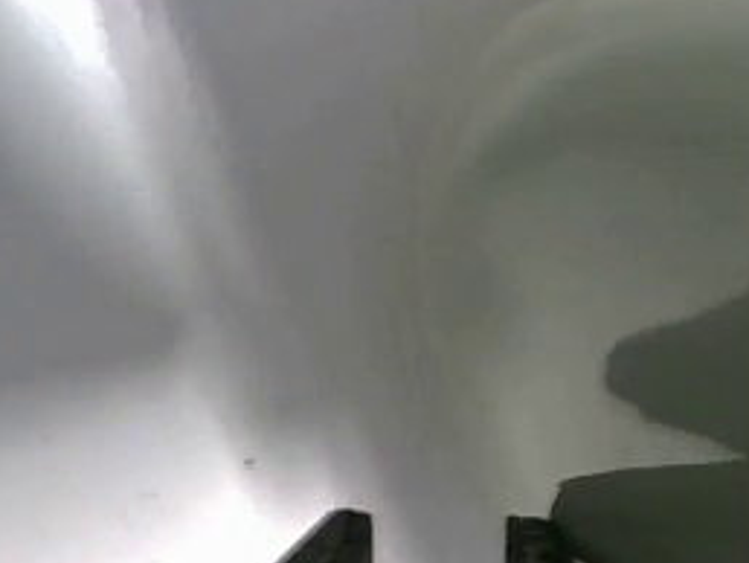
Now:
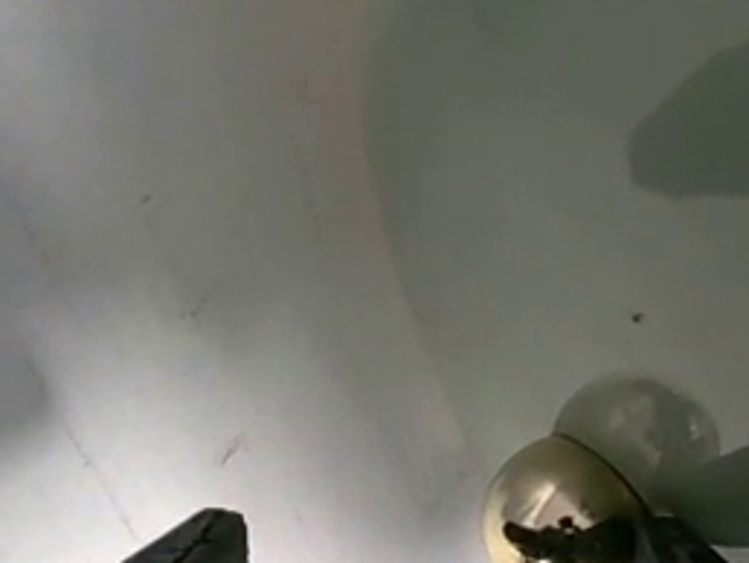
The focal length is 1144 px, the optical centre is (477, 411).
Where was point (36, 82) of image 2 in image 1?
[446, 52]
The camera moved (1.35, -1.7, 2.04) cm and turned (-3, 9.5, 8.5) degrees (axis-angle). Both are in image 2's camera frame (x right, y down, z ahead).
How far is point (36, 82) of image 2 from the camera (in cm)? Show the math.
Match in image 1: (446, 52)
Lens distortion: small
With the camera's turn undone = (446, 52) rotated by (3, -9.5, -8.5) degrees = (192, -1)
Shift in x = 192 - 36 = 156 px
Pixels from centre = 192 - 477 = -285 px
Depth = (focal length * move right - pixels from centre * move ahead) / shift = (1144 * 1.35 - (-285) * 2.04) / 156 = (1544.4 - (-581.4)) / 156 = 2125.8 / 156 = 13.6 cm
